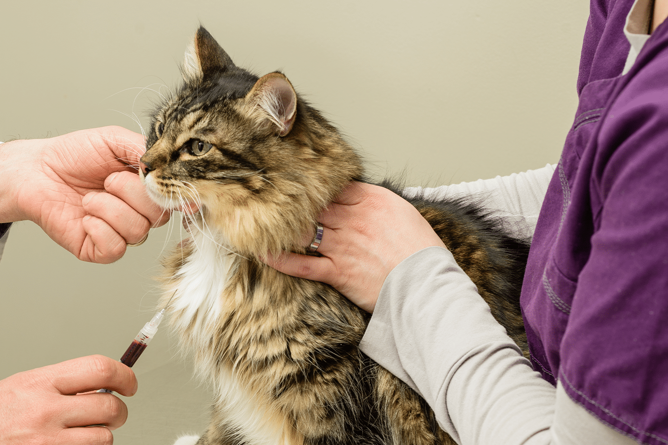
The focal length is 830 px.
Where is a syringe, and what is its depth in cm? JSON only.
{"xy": [142, 339], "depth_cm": 51.6}
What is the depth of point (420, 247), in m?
0.47
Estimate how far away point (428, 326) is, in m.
0.43
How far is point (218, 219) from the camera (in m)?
0.52
